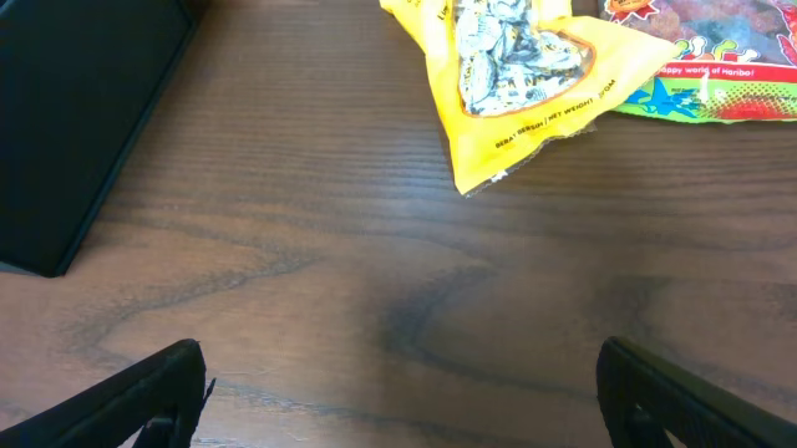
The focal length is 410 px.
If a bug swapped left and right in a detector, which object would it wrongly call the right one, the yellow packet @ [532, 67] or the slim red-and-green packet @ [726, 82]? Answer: the yellow packet
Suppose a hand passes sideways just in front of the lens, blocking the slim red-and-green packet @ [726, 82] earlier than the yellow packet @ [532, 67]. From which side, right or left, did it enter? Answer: right
